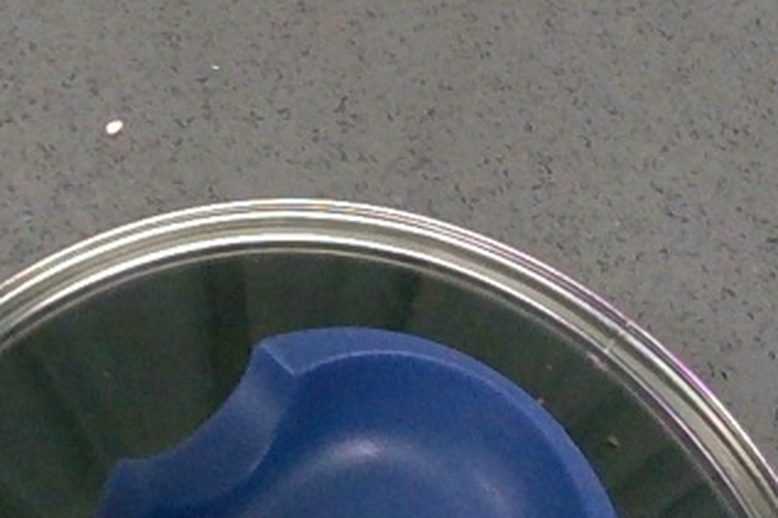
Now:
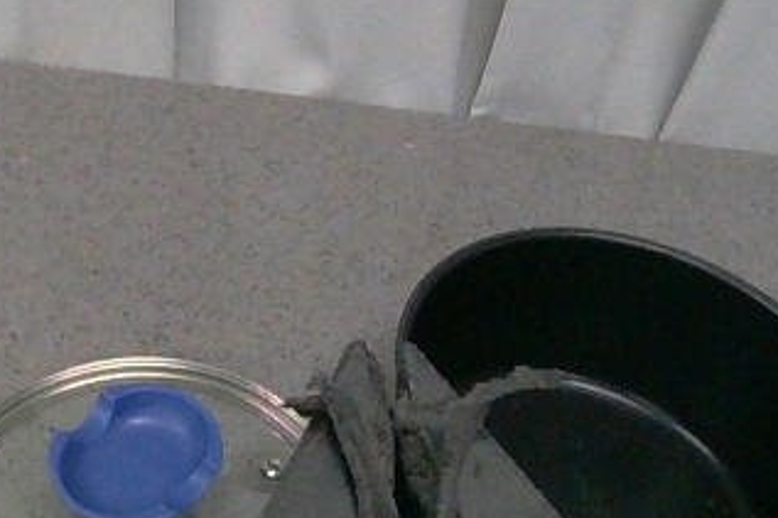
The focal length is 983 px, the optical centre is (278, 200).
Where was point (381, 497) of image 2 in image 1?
on the gripper
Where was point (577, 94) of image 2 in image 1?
out of view
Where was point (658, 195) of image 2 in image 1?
[493, 25]
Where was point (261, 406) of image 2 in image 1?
out of view
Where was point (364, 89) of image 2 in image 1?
out of view
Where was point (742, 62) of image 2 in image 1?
out of view
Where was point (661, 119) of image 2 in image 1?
out of view
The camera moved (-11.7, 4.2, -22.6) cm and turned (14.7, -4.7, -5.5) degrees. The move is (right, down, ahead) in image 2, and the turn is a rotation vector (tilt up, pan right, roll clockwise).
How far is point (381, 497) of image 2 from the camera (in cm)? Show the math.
Same point in image 1: it moves with the camera, so can't triangulate
Depth by eye ≈ 7.8 cm
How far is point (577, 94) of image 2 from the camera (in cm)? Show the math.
Same point in image 1: out of view, so can't triangulate
Depth by eye ≈ 62.9 cm
